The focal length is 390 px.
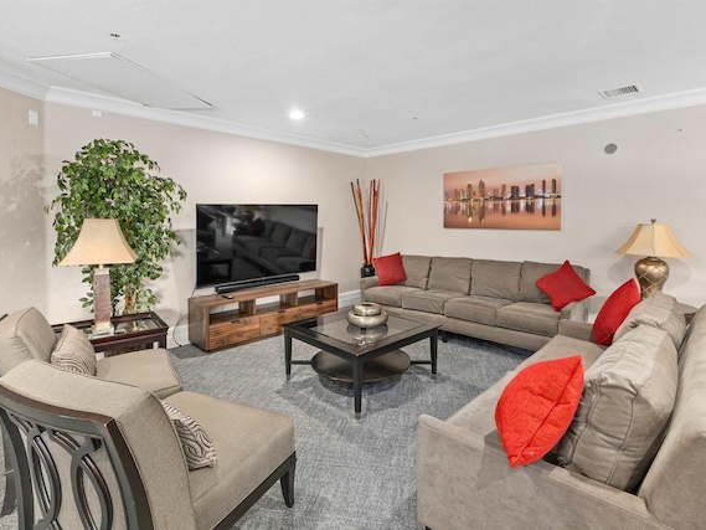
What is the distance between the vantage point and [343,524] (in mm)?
1785

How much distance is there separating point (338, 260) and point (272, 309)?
5.07 feet

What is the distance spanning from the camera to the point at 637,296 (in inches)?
104

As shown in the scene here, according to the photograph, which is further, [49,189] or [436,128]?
[436,128]

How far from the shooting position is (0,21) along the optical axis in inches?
91.1

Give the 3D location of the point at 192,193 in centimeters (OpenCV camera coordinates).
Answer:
(-174, -79, 438)

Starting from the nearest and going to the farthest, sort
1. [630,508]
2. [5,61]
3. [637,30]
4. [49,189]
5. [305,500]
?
[630,508] → [305,500] → [637,30] → [5,61] → [49,189]

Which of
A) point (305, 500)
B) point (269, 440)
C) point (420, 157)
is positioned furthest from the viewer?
point (420, 157)

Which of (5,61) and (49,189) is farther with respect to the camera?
(49,189)

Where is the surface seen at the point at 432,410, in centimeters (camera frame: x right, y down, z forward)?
(57, 105, 282)

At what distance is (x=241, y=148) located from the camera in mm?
4753

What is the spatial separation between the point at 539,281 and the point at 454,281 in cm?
103

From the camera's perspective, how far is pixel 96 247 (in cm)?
277

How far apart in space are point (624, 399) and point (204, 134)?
14.7 ft

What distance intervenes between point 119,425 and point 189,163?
3.80 m

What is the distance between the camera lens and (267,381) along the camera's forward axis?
3348 millimetres

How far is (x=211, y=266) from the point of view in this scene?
437 cm

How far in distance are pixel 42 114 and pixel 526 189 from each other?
4780 millimetres

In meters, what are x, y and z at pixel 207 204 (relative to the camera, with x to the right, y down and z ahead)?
(-1.56, -0.66, 4.33)

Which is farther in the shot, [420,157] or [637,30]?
[420,157]

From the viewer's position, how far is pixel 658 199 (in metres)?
3.68

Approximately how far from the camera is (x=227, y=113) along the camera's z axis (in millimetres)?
4165

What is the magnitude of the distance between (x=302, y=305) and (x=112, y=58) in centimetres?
306
